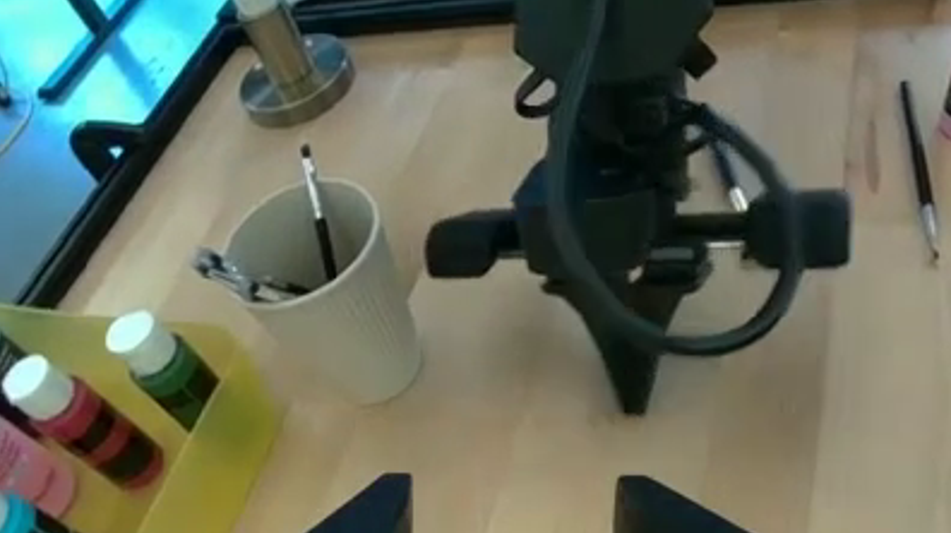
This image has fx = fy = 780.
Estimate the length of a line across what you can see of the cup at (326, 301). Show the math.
Real size ≈ 12.0 cm
Edges: (286, 188), (361, 401)
Size in pixels = √((361 − 286)² + (401 − 188)²) = 226 px
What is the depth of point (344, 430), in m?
0.439
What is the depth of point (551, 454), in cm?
39.1
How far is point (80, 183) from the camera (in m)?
2.338
